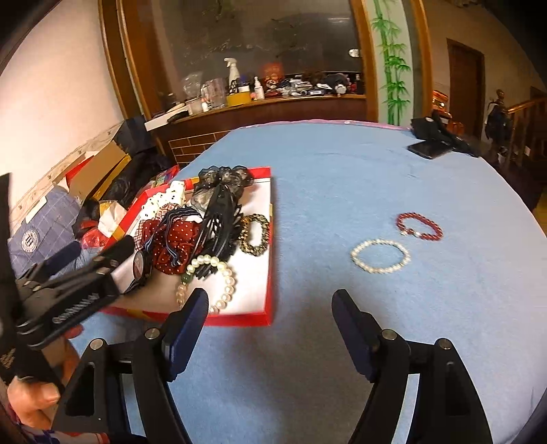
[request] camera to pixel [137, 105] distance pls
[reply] 1063mm
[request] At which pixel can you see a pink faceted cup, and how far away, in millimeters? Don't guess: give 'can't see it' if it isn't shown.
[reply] can't see it
